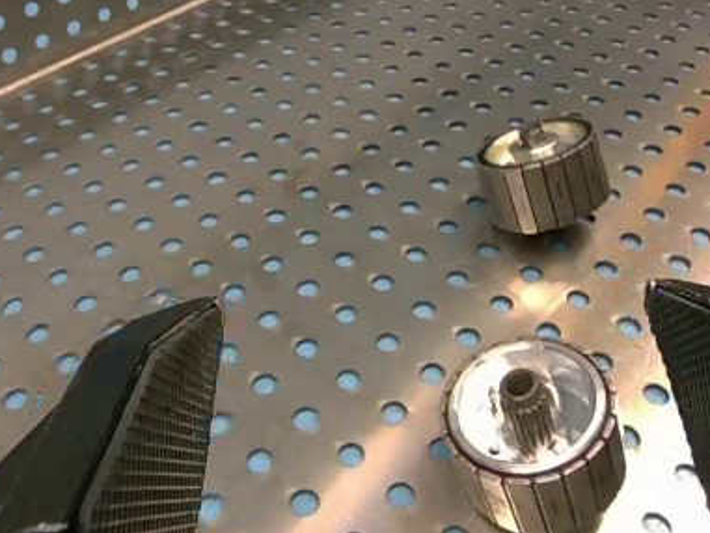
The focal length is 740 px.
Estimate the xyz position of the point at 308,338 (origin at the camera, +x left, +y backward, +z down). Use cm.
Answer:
(1.3, -20.6, 2.0)

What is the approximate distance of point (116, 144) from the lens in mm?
269

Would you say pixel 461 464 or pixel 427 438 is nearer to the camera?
pixel 461 464

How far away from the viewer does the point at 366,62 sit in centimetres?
30.1

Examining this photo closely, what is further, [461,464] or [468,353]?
[468,353]

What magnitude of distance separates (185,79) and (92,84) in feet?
0.126

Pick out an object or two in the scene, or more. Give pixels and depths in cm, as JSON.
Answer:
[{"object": "metal rollers", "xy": [533, 435], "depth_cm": 15.2}]

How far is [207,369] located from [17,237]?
16.5 cm

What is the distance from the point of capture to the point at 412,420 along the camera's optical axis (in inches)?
7.39

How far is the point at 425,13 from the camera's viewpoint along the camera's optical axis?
0.328 metres

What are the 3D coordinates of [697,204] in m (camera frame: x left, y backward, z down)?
(-0.111, -0.234, -0.020)

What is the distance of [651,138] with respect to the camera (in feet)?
0.846

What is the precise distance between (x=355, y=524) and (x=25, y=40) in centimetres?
24.6

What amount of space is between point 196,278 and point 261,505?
2.98 inches

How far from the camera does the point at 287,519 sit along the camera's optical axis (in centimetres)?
17.1

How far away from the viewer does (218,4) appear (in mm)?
342

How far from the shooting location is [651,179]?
244mm
